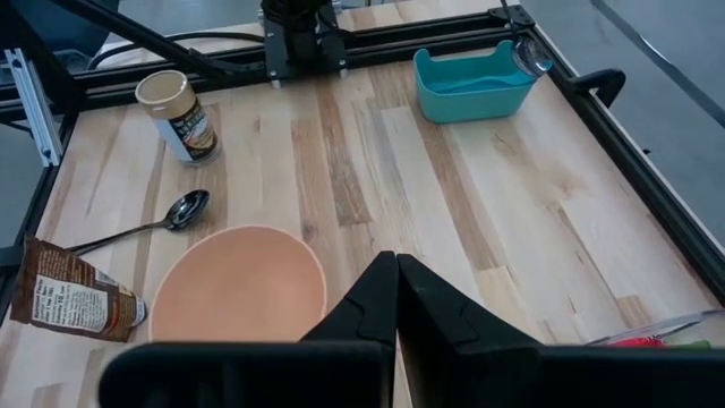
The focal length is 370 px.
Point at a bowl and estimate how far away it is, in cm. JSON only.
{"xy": [242, 292], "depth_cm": 37.1}
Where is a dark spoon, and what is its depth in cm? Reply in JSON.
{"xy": [187, 209], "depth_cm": 43.0}
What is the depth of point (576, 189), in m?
0.446
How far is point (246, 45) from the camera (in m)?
0.639
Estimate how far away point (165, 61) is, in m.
0.594
